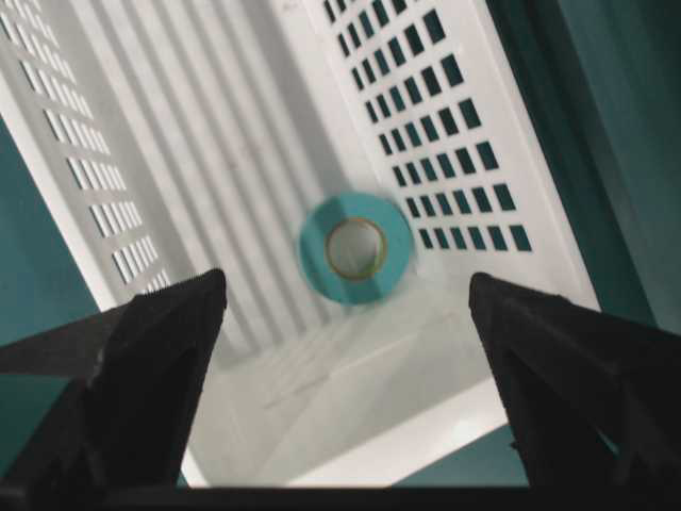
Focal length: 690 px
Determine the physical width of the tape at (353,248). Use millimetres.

53 mm.

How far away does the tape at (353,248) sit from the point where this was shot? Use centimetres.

33.2 cm.

